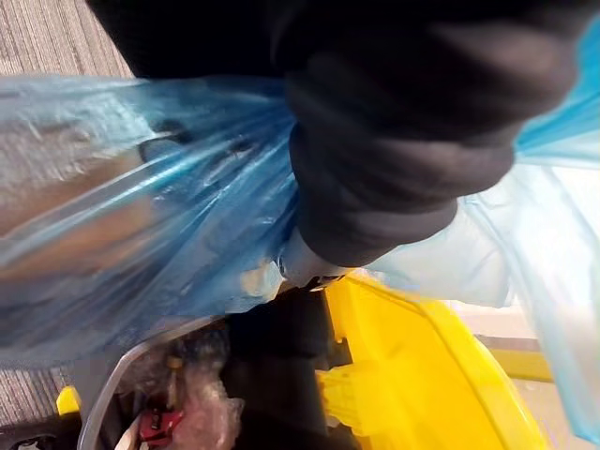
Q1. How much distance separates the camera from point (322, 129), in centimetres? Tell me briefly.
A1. From the lens, point (322, 129) is about 6.8 cm away.

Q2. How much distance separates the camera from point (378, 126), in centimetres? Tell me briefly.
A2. From the lens, point (378, 126) is about 5.9 cm away.

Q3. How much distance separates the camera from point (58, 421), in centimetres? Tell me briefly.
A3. From the lens, point (58, 421) is about 45.9 cm away.

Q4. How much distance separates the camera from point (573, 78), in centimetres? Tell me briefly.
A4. From the lens, point (573, 78) is about 5.0 cm away.

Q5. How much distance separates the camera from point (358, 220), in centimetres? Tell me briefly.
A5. From the lens, point (358, 220) is about 8.6 cm away.

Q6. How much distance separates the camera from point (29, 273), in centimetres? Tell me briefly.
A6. From the lens, point (29, 273) is about 11.7 cm away.

